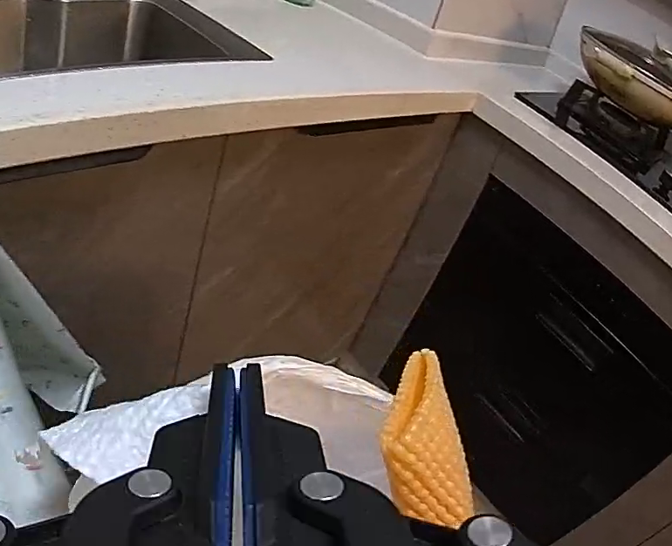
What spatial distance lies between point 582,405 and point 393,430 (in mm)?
880

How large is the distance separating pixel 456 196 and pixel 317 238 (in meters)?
0.300

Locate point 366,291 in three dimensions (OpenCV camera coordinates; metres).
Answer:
(0.067, 0.040, 1.154)

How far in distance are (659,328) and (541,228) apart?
27.3cm

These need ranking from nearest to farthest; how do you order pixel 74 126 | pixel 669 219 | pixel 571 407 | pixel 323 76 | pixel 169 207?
pixel 74 126 < pixel 169 207 < pixel 323 76 < pixel 669 219 < pixel 571 407

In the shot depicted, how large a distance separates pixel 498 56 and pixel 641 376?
750 millimetres

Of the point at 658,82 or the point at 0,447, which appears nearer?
the point at 0,447

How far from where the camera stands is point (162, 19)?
78.8 cm

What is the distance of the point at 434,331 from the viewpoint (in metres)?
1.138

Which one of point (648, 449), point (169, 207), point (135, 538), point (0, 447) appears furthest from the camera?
point (648, 449)

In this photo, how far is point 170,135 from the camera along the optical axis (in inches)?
20.51

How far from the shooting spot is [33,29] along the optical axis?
735 millimetres

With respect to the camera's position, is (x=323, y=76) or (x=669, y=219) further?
(x=669, y=219)

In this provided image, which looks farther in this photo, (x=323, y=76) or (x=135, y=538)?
(x=323, y=76)

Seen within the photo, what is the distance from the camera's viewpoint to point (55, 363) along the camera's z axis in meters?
0.577

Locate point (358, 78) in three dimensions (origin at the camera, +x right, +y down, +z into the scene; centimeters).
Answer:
(3.8, -27.4, 72.9)

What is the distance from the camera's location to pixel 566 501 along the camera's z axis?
3.191ft

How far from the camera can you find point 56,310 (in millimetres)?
593

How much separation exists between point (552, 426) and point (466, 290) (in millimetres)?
325

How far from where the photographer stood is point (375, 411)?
0.423 metres

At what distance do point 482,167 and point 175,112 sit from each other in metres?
0.612

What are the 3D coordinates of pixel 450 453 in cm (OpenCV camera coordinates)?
(4.5, 6.7, 19.1)

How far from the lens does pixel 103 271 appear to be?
60.3 cm
